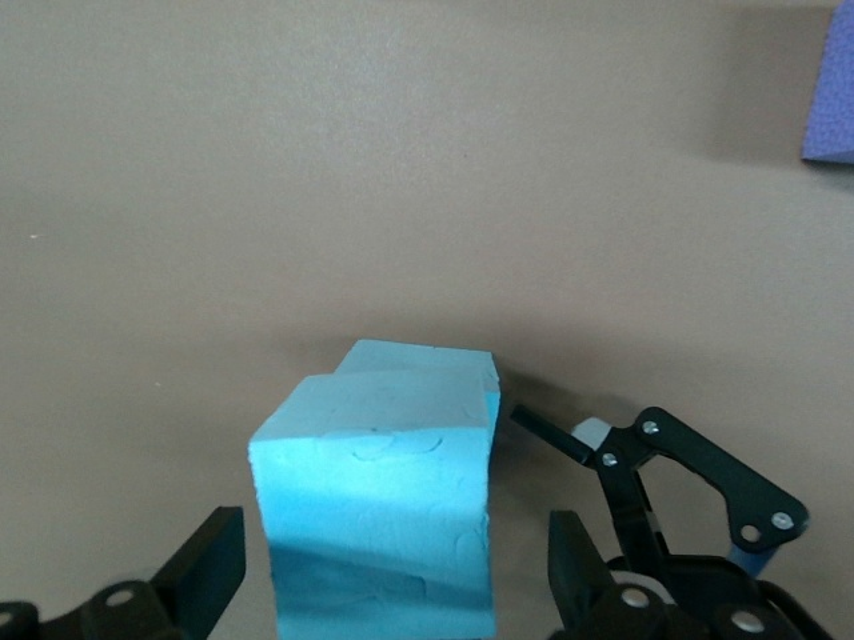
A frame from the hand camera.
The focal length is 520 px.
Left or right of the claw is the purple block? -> Right.
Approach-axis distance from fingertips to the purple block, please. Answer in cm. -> Approximately 5.1 cm.
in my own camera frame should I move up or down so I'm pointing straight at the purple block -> Up.
